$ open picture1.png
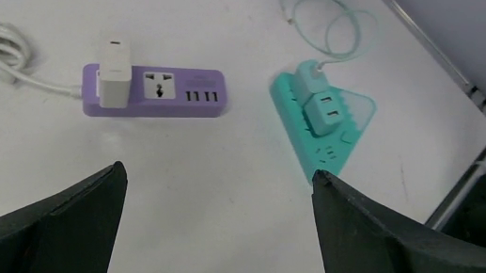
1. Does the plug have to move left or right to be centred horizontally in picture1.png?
Left
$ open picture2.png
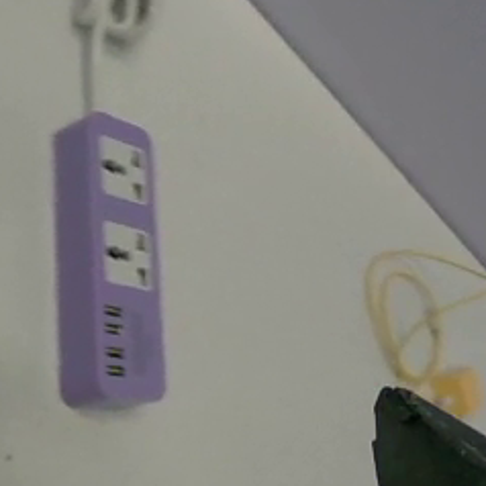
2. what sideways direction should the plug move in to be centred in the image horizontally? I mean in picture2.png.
Right
